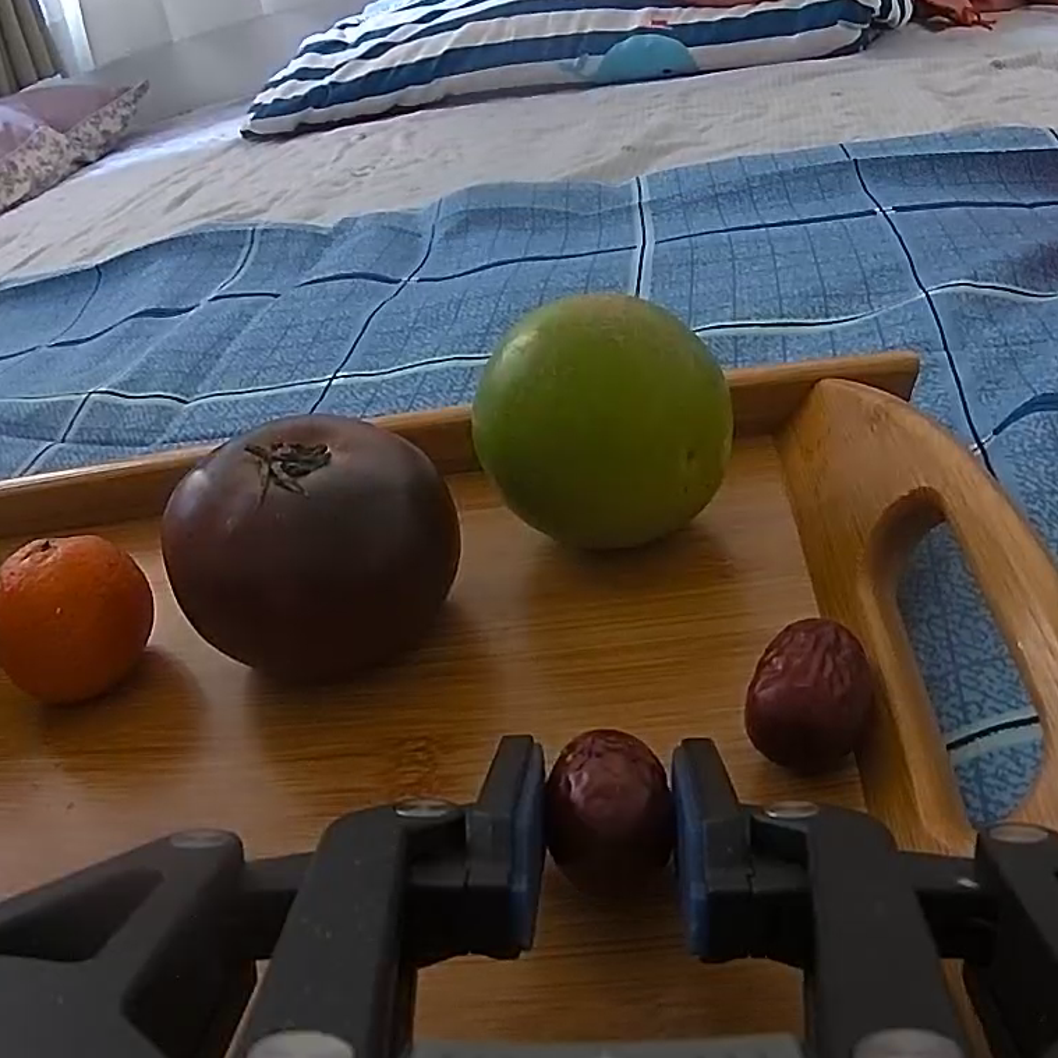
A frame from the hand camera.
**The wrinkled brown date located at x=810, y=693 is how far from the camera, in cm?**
17.4cm from the camera.

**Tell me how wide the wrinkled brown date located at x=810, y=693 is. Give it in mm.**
I'd put it at 22mm.

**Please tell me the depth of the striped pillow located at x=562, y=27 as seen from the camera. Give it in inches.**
38.0in, roughly.

